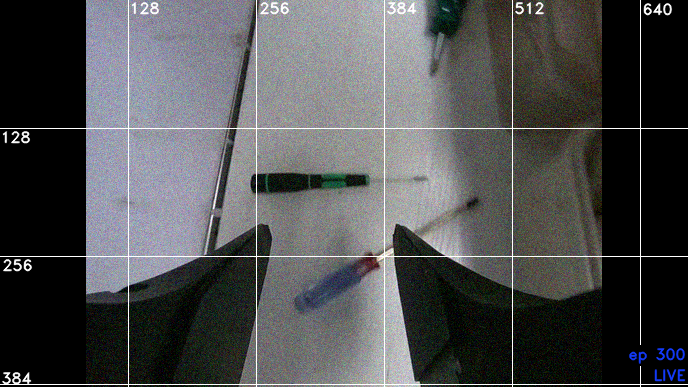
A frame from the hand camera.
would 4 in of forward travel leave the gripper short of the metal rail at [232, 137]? yep
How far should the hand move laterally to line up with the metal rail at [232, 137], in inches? 3.8 in to the left
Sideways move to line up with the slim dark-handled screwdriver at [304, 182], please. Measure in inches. 1.1 in to the left
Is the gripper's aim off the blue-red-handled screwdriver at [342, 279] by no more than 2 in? nope
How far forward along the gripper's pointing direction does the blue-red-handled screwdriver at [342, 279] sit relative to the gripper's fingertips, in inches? 1.0 in
